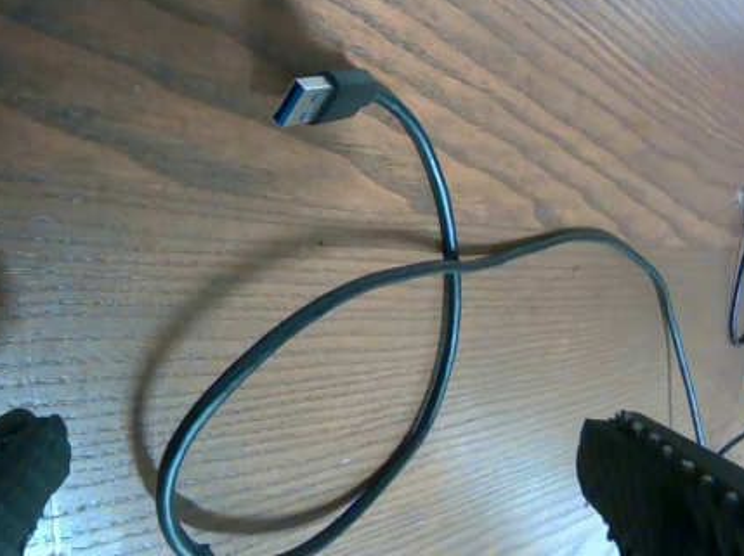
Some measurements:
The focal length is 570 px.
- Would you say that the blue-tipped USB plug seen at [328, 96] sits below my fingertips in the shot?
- no
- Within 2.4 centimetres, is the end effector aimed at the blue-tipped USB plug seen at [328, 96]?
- no
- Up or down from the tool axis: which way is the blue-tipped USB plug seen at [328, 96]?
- up
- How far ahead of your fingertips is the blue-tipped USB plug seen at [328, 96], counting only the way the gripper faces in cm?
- 7.2 centimetres
